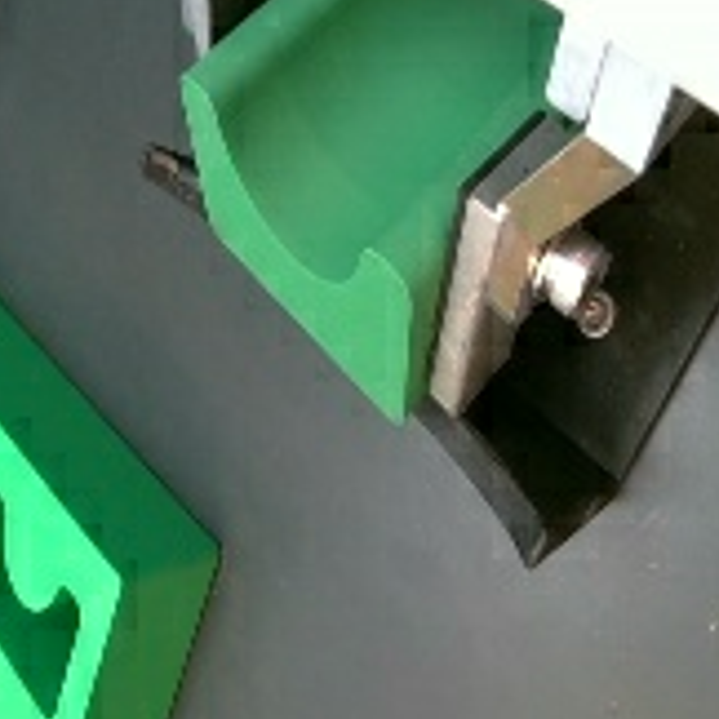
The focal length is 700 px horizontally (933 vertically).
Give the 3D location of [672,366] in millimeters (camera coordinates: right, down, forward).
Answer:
(77, 1, 178)

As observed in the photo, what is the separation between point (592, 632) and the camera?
19.4 centimetres

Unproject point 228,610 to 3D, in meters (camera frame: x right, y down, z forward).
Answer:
(-0.049, 0.071, 0.257)

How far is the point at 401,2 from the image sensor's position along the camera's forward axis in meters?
0.16

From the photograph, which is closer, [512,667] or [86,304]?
[512,667]

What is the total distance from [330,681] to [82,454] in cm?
11.4

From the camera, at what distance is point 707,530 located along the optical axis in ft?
0.59

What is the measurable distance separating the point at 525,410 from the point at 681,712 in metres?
0.07

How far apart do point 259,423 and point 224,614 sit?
57 millimetres

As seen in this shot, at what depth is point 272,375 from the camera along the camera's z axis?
0.25 m

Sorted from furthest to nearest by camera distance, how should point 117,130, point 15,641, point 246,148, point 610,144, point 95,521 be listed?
point 117,130 > point 15,641 > point 95,521 > point 246,148 > point 610,144

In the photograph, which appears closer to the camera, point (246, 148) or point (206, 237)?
point (246, 148)

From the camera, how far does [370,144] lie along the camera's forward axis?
153 mm

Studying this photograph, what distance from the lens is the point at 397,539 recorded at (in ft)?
0.73

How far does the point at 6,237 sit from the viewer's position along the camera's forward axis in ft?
1.07

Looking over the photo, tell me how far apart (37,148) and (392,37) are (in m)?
0.22

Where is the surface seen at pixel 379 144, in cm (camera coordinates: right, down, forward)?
(0.4, -3.5, 15.4)

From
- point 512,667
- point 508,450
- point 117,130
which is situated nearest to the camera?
point 508,450

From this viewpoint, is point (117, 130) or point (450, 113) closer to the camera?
point (450, 113)

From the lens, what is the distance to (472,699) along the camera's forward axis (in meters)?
0.21

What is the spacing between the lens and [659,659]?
0.18 meters

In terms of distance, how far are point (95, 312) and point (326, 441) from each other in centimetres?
12.3
